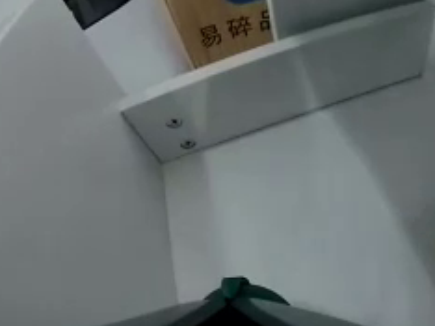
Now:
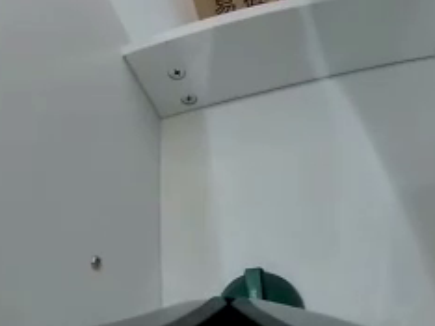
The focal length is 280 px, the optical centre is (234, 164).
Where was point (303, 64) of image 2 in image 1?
[296, 100]
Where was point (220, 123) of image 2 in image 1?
[219, 163]
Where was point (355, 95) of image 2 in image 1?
[348, 124]
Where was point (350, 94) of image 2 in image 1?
[342, 123]
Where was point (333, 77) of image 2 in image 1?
[325, 108]
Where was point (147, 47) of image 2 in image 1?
[144, 102]
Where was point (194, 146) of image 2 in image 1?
[198, 188]
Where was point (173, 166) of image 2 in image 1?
[180, 210]
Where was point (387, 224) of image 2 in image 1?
[389, 249]
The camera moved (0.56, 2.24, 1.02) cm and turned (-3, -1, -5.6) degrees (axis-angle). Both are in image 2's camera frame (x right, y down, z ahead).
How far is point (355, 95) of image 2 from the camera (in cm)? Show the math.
In image 1: (348, 124)
Lens distortion: too large to triangulate
Depth by eye ≈ 23.7 cm
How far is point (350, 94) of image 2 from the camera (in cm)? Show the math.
In image 1: (342, 123)
Lens distortion: too large to triangulate
Depth by eye ≈ 23.9 cm
